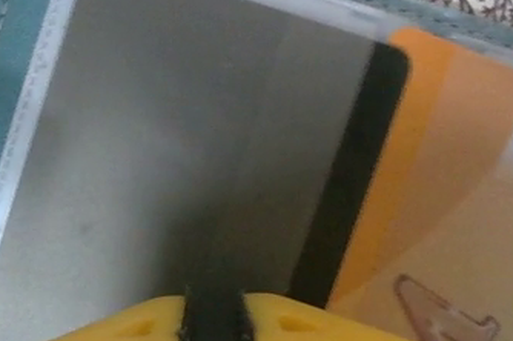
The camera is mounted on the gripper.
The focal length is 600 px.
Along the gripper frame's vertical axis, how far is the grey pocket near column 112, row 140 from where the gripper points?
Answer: up 2.3 centimetres
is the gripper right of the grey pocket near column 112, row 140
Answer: yes
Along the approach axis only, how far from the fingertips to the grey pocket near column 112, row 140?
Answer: around 1.7 centimetres
